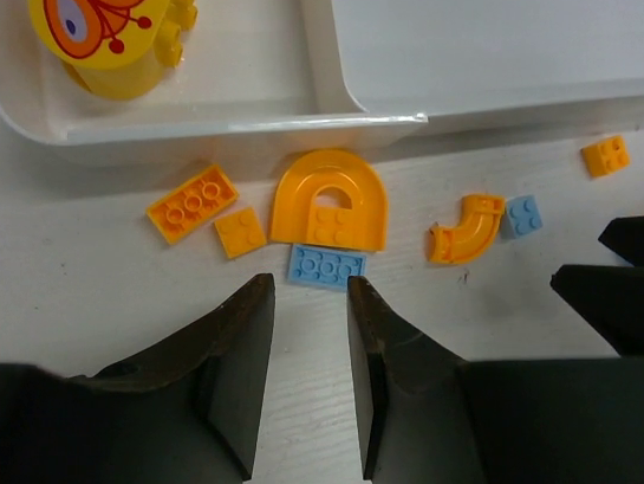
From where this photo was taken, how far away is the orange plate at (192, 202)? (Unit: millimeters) Around 179 millimeters.
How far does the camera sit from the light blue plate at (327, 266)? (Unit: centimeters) Around 19.4 centimeters.
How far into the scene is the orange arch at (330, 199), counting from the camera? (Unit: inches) Around 7.6 inches.
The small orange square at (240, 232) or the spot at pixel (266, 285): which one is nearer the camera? The spot at pixel (266, 285).
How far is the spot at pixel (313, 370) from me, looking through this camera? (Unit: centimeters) Around 19.4 centimeters.
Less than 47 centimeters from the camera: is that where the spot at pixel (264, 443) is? Yes.
